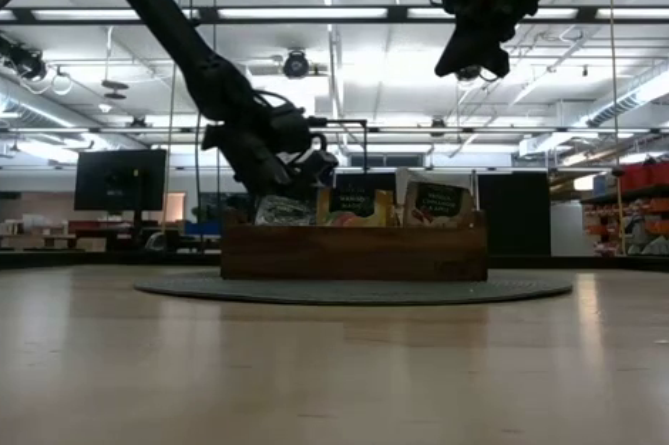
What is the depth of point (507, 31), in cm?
57.0
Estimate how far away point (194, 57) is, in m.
0.58
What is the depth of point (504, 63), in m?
0.61
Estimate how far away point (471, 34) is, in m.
0.56
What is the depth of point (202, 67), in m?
0.59
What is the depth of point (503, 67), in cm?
61.2
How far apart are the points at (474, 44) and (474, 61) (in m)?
0.03
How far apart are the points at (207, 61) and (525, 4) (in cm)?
39.7
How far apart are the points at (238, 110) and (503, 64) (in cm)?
35.3
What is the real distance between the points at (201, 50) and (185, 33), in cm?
2.7
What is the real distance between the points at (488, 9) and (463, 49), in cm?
5.1
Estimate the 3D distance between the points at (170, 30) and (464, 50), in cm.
35.7
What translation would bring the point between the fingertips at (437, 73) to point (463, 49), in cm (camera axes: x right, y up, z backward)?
2.7, 2.4, 2.0
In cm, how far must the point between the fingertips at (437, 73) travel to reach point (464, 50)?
4.1
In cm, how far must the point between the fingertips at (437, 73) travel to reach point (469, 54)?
4.2
